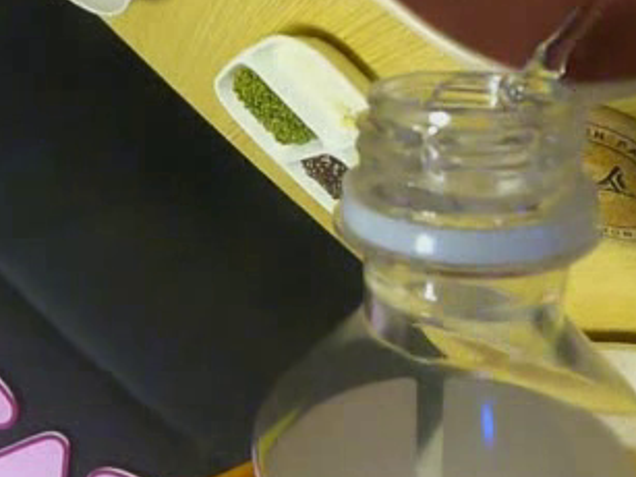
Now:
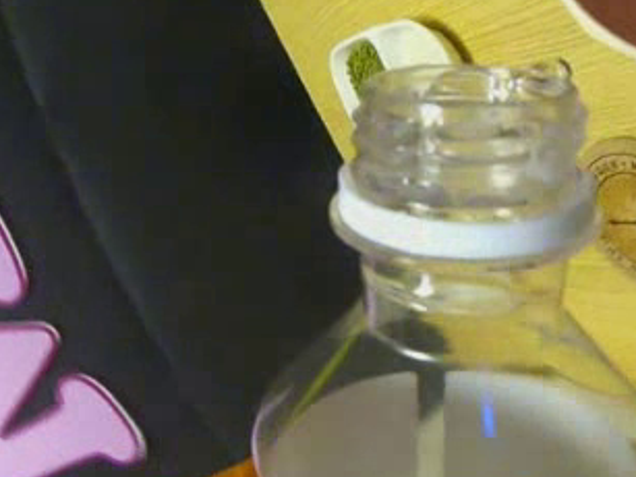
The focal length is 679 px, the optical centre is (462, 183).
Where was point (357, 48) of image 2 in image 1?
[238, 74]
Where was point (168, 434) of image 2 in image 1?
out of view
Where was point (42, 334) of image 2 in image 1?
[51, 443]
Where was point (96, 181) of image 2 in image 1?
[37, 277]
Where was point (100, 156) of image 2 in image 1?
[31, 250]
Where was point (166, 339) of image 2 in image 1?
[170, 410]
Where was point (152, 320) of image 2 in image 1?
[149, 396]
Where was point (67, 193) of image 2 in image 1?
[15, 298]
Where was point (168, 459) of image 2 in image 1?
out of view
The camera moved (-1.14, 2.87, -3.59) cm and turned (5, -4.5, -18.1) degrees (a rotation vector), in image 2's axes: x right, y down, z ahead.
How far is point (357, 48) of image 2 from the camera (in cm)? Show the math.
Match in image 1: (238, 74)
Lens distortion: too large to triangulate
Estimated depth ≈ 44.0 cm
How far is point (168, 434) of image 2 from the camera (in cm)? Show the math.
Match in image 1: out of view, so can't triangulate
Estimated depth ≈ 58.4 cm
